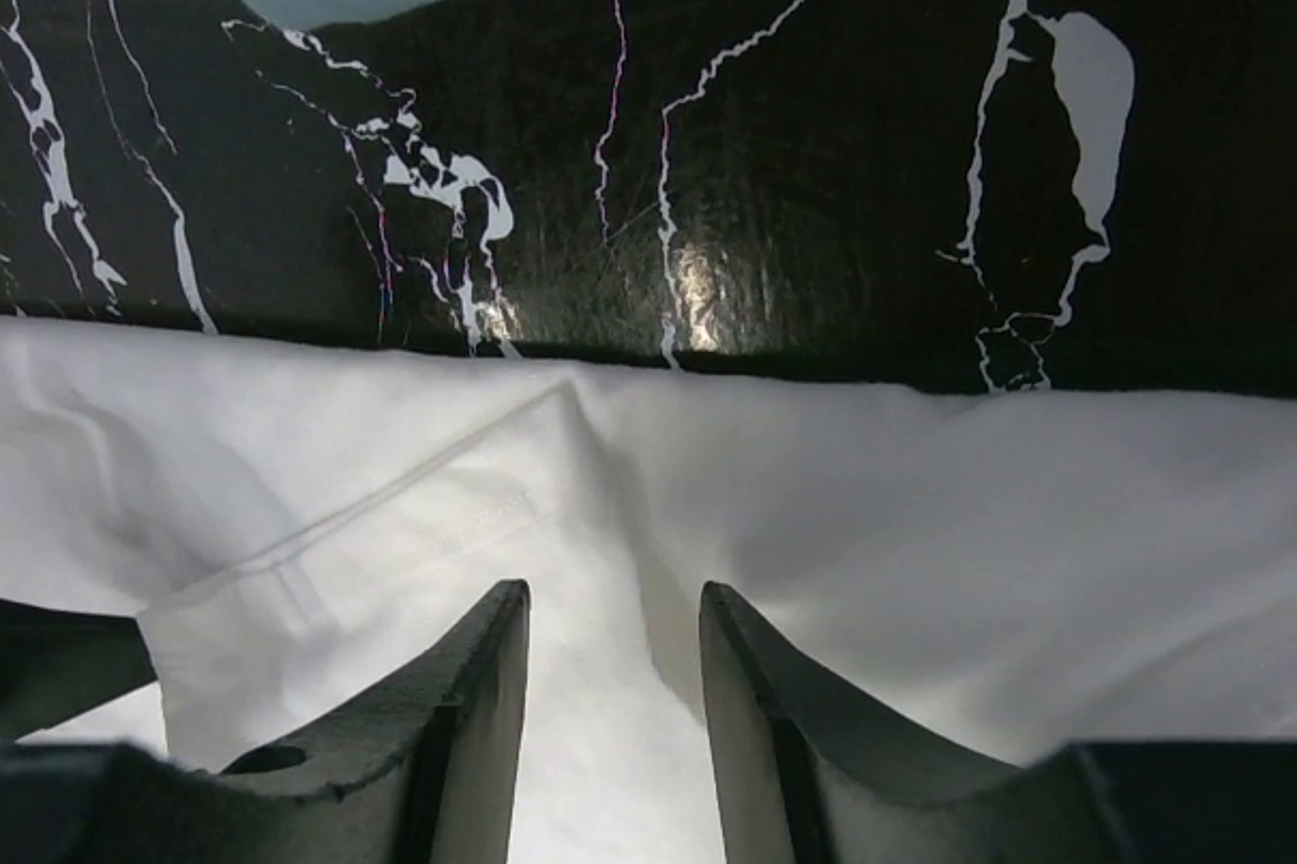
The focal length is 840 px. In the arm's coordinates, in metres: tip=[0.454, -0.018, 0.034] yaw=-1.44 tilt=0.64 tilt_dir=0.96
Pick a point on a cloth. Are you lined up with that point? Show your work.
Cloth: pixel (1038, 569)
Spot straight below the gripper: (654, 554)
Offset right in the image ~ 0.066 m
Offset up in the image ~ 0.016 m
Image right, in the arm's axes = (cos(yaw), sin(yaw)) = (cos(-1.44), sin(-1.44)) = (0.130, -0.991)
Image up, in the arm's axes = (-sin(yaw), cos(yaw)) = (0.991, 0.130)
Move = offset right * image right + offset up * image up = 0.066 * (0.130, -0.991) + 0.016 * (0.991, 0.130) = (0.024, -0.063) m
Target = tip + move = (0.454, -0.018) + (0.024, -0.063) = (0.478, -0.081) m
Distance to move = sqrt(0.024**2 + (-0.063)**2) = 0.067 m
Lined up (within 0.02 m)? 0.067 >= 0.02, so no
